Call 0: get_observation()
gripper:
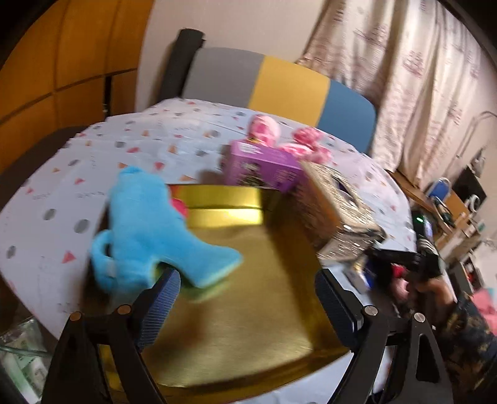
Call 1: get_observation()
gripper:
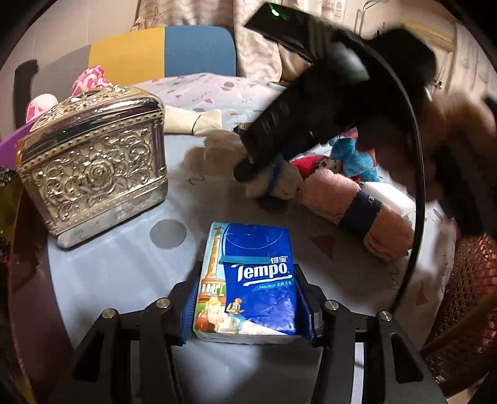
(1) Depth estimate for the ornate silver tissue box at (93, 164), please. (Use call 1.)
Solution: 92 mm.
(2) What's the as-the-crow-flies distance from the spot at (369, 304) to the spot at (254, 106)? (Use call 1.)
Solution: 471 mm.
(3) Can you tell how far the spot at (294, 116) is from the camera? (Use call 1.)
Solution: 97 mm.
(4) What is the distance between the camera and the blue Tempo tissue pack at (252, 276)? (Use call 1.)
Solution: 97 mm.
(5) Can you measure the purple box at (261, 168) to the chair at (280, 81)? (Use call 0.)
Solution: 821 mm.
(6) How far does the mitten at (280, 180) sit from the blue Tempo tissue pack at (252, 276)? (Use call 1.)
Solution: 97 mm.
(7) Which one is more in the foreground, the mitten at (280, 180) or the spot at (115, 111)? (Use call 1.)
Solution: The spot at (115, 111).
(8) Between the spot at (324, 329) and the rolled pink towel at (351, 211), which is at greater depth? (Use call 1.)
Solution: The rolled pink towel at (351, 211).
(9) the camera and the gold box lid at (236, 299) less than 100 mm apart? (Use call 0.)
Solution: No.
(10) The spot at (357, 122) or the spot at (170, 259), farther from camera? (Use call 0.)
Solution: The spot at (357, 122).
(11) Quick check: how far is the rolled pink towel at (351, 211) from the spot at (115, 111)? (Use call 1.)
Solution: 195 mm.
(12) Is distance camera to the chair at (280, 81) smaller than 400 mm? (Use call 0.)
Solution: No.
